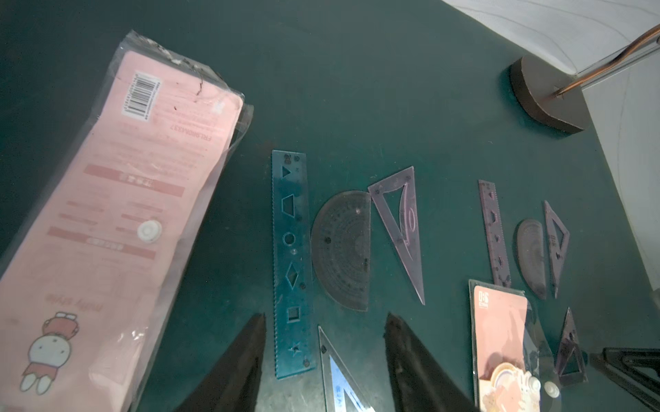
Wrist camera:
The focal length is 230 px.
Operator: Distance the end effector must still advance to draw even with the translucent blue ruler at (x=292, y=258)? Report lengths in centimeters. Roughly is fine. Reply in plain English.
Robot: In the pointing direction, the distance still to close between the jaws and the translucent blue ruler at (x=292, y=258) is 8cm.
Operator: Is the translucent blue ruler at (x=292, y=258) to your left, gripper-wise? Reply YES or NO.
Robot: YES
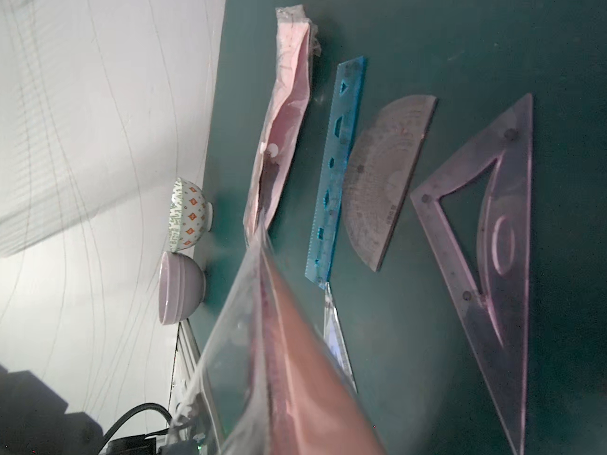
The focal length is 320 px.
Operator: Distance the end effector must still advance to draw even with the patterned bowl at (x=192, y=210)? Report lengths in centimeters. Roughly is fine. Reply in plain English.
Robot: In the pointing direction, the distance still to close between the jaws and the patterned bowl at (x=192, y=210) is 39cm.
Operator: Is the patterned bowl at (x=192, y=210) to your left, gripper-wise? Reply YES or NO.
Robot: YES
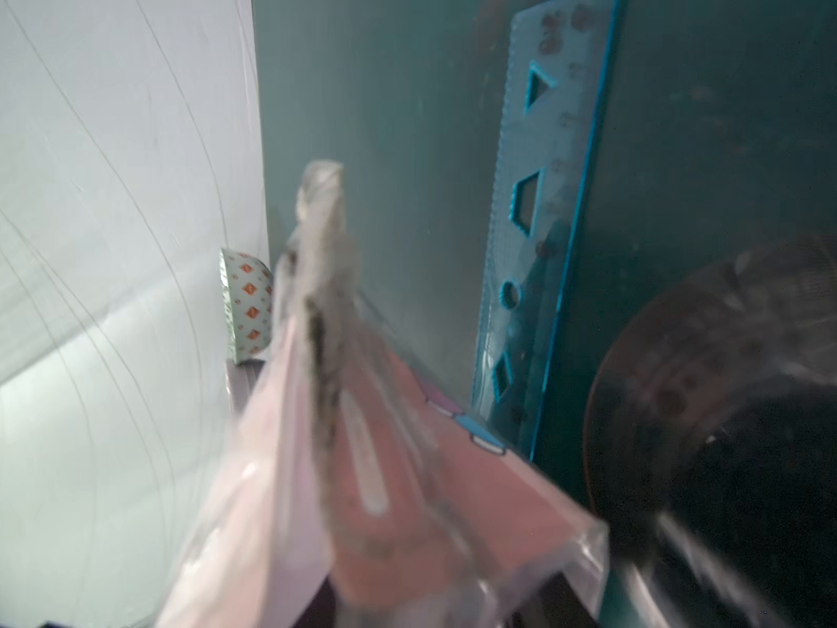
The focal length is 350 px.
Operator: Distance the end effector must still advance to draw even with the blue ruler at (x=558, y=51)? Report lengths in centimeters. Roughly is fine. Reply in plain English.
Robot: In the pointing direction, the distance still to close between the jaws and the blue ruler at (x=558, y=51) is 4cm.
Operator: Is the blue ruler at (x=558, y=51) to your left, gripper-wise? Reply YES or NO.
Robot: NO
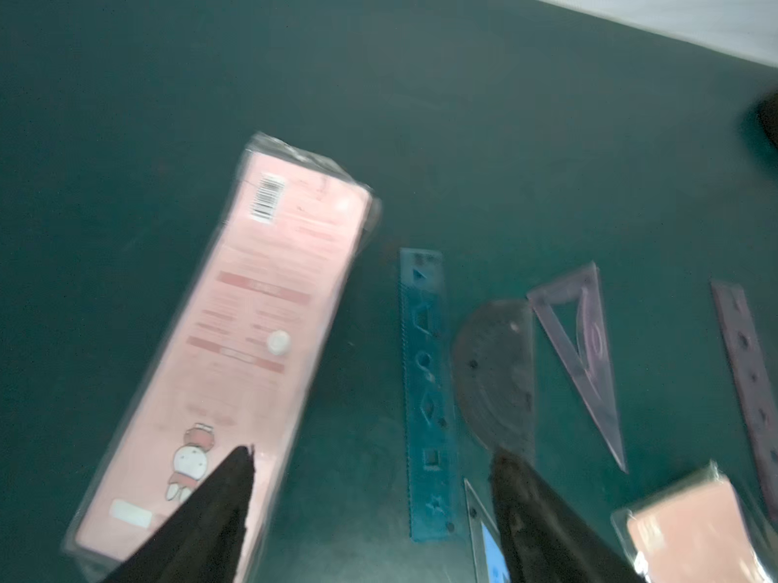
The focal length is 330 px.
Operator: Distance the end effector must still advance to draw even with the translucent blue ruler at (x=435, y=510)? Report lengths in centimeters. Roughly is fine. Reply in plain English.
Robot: In the pointing direction, the distance still to close between the jaws and the translucent blue ruler at (x=435, y=510) is 5cm.
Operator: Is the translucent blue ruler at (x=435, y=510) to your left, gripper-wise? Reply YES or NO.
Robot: NO
